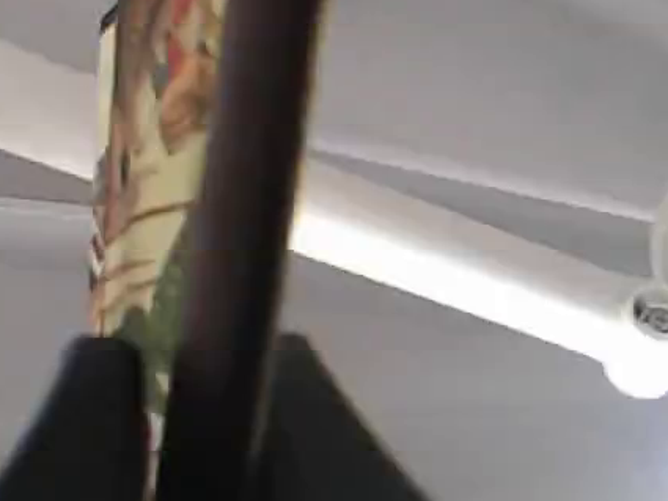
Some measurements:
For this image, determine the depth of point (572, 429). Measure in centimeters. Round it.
132

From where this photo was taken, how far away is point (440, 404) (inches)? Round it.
51

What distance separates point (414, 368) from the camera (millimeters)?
1297

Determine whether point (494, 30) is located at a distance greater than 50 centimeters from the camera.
Yes.

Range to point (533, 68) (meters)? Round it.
1.24

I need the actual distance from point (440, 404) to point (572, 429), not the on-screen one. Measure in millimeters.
118

